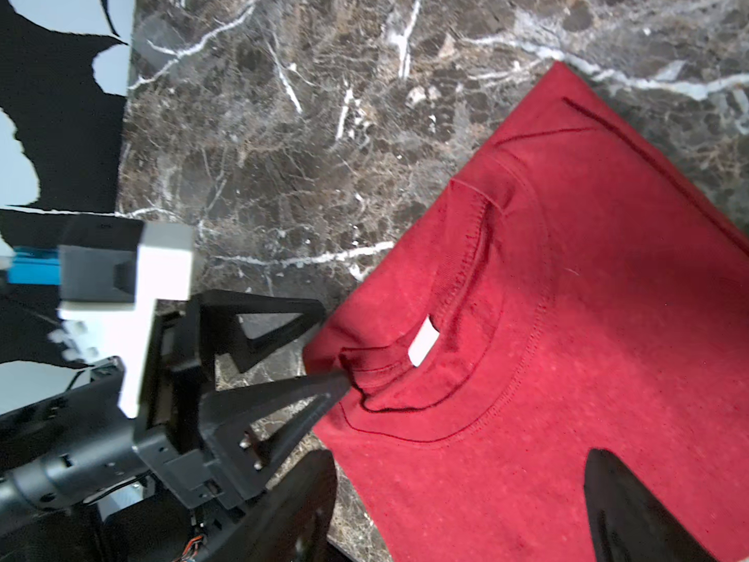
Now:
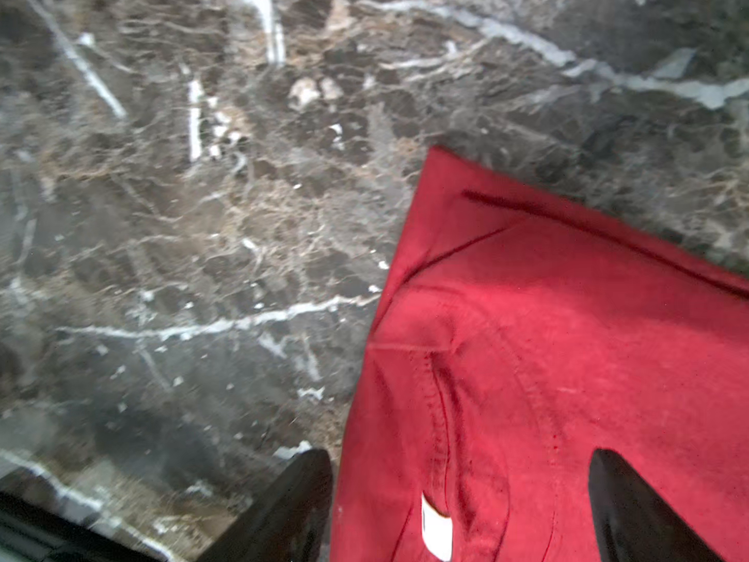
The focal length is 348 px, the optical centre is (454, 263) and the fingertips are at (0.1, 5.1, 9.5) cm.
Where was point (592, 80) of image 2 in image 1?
[611, 83]
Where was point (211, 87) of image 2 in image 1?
[358, 93]
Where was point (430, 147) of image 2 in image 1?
[493, 129]
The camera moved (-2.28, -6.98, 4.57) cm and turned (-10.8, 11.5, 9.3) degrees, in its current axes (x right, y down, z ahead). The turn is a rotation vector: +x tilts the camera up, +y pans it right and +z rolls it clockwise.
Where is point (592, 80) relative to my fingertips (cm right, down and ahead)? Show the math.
In image 1: (611, 83)
Lens distortion: small
With the camera's turn undone = (611, 83) rotated by (10.8, -11.5, -9.3) degrees = (510, -15)
Shift in y = -15 - 80 = -95 px
Pixels from centre = -15 - 263 = -278 px
Depth = (focal length × move down - pixels from centre × move ahead) / shift = (348 × (-6.98) - (-278) × 4.57) / (-95) = (-2429.04 - (-1270.46)) / (-95) = -1158.58 / (-95) = 12.2 cm
Right of the camera ≈ 4.9 cm
Down from the camera ≈ -6.0 cm
From the fingertips = (right, down, depth) - fingertips = (4.9, -6.0, 12.2) - (0.1, 5.1, 9.5) = (4.8, -11.1, 2.7) cm
Between the fingers? no
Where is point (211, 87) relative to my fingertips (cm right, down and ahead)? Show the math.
In image 1: (358, 93)
Lens distortion: small, but non-square pixels can throw off triangulation
Depth by eye ≈ 17.8 cm
Right of the camera ≈ -12.5 cm
Down from the camera ≈ -8.4 cm
From the fingertips = (right, down, depth) - fingertips = (-12.5, -8.4, 17.8) - (0.1, 5.1, 9.5) = (-12.6, -13.5, 8.3) cm
Between the fingers? no
